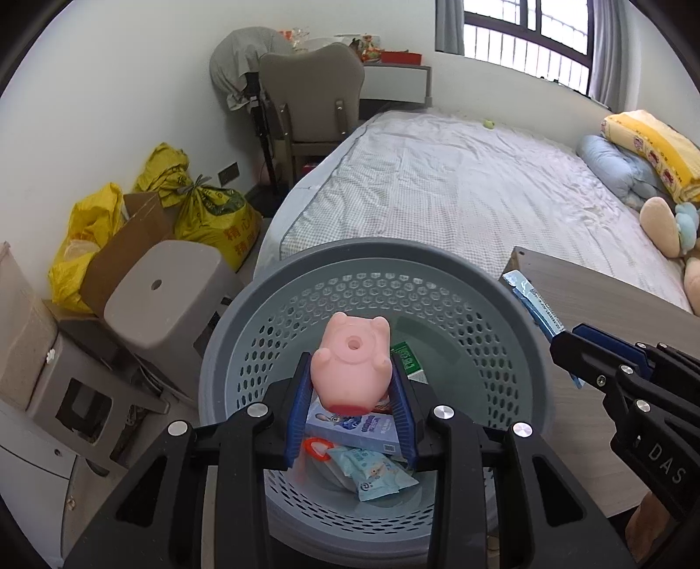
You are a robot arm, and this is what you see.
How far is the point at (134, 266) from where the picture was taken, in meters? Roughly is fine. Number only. 0.52
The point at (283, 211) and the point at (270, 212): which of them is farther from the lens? point at (270, 212)
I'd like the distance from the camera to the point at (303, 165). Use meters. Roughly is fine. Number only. 1.26
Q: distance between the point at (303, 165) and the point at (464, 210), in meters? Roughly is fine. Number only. 1.01
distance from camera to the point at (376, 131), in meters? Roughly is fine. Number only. 0.86
